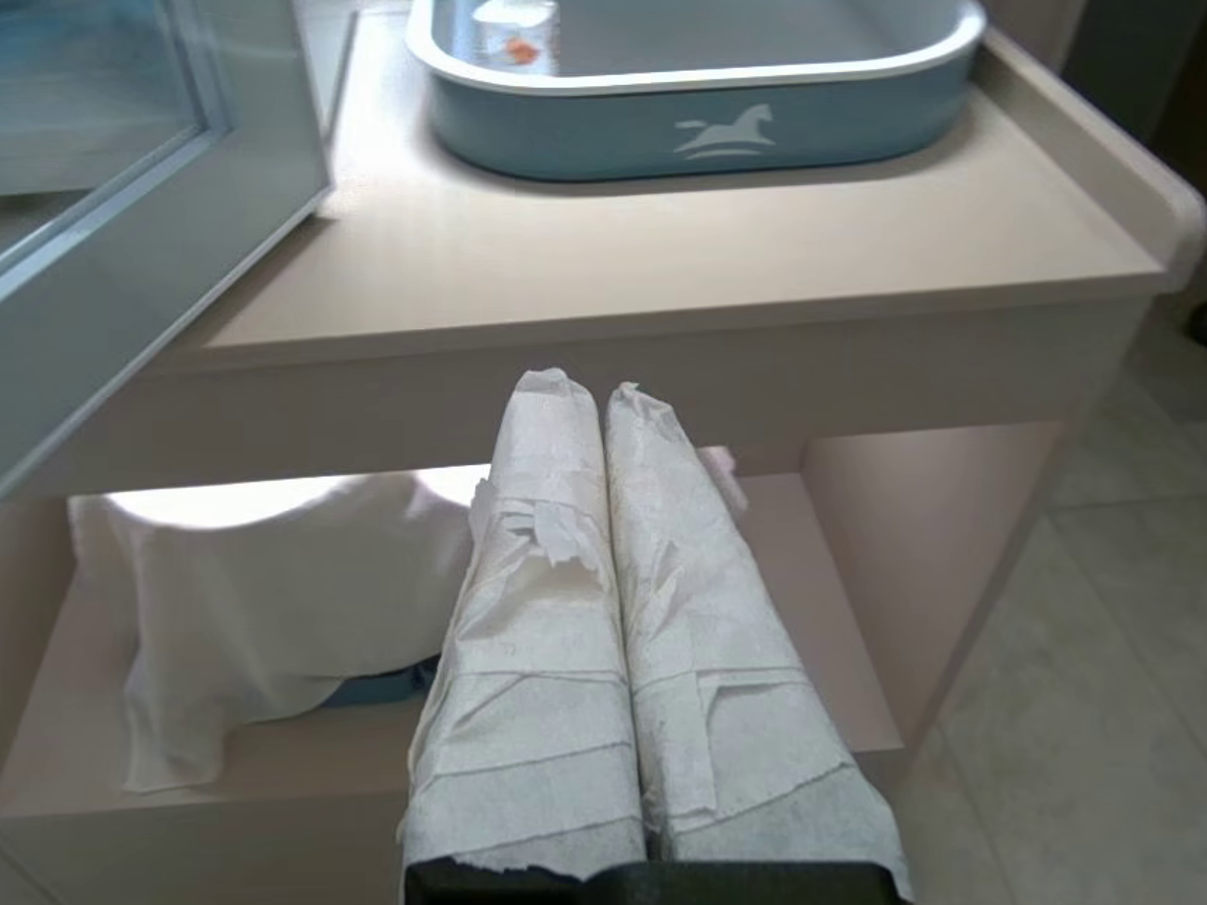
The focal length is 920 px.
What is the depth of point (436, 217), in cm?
51.3
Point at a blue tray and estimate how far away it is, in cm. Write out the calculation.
Position in the image: (699, 109)
Opposite edges: (430, 74), (968, 74)
Size in the image = 968 − 430 = 538 px
Physical size ≈ 30.7 cm
Depth = focal length × physical size / size in the image = 920 × 30.7 / 538 = 52.5 cm
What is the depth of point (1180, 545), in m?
1.423
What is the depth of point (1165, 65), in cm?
178.5
